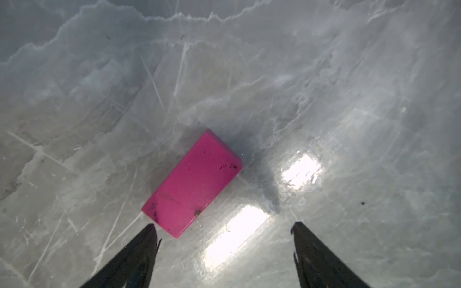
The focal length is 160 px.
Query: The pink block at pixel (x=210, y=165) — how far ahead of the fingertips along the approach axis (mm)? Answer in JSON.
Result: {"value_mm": 13}
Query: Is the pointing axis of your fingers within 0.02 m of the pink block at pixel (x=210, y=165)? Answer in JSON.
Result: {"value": false}
